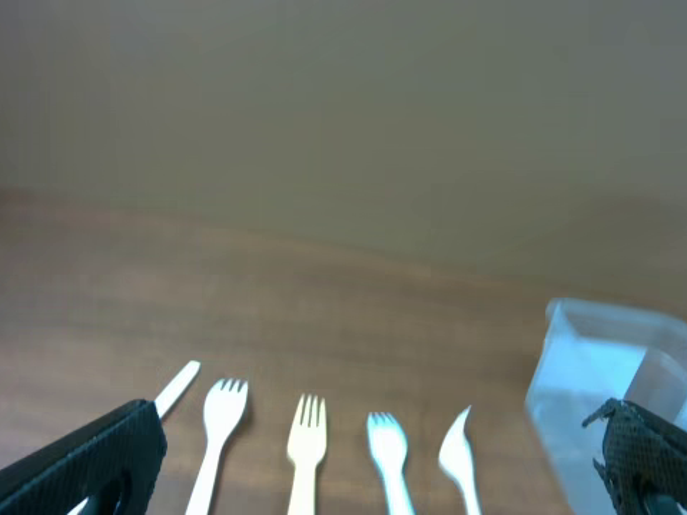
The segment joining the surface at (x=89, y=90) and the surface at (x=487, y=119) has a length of 473 mm.
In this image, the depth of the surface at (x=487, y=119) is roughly 549 mm.
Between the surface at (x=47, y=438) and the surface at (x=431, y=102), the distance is 480 mm.
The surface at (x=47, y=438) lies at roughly 305 mm from the camera.
